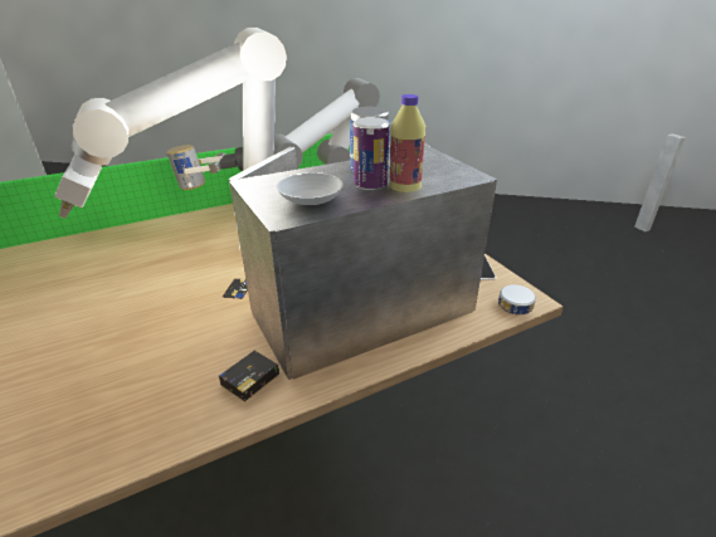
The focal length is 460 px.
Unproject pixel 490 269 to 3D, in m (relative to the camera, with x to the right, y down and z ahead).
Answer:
(0.361, 0.004, 1.247)

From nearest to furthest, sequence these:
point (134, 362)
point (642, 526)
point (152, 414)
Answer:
point (152, 414) < point (134, 362) < point (642, 526)

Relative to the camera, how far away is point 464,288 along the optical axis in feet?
3.428

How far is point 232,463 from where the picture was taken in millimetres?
1715

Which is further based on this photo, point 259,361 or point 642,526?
point 642,526

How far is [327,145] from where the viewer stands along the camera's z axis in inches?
59.31

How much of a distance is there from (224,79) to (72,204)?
43.5 centimetres

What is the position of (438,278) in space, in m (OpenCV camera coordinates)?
(0.174, 0.022, 0.986)

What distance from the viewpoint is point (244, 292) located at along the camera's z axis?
3.873ft

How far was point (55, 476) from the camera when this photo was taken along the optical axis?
75.5cm

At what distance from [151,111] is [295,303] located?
543 millimetres

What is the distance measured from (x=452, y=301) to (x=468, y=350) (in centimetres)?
11.5

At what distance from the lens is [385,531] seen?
4.893 feet

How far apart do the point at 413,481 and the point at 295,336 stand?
1045 mm

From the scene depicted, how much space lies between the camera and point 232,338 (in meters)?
1.032

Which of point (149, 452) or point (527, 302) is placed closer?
point (149, 452)

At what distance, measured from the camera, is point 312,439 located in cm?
179.7

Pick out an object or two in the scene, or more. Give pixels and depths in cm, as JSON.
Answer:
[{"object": "box", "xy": [249, 375], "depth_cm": 89.9}, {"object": "bottle", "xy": [407, 147], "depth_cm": 83.3}, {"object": "bowl", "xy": [310, 188], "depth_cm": 88.1}, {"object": "can", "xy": [370, 152], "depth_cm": 84.2}]
